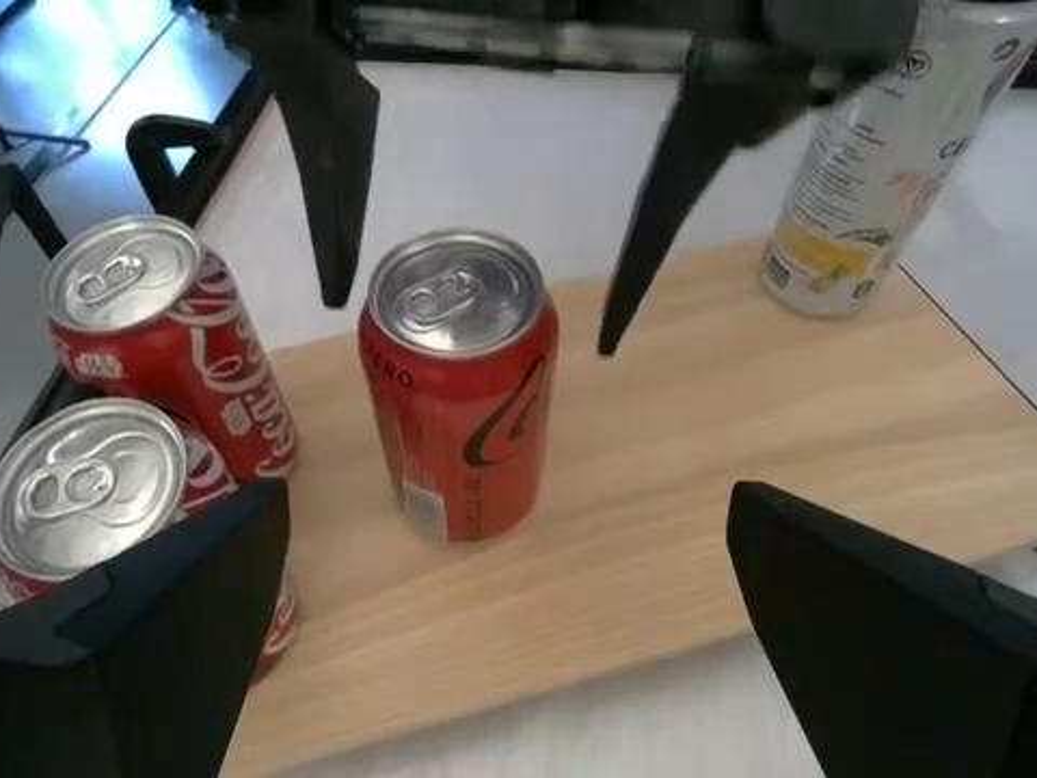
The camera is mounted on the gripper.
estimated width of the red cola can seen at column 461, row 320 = 5.6 centimeters
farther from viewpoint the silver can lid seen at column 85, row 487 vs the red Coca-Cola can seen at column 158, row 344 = the red Coca-Cola can
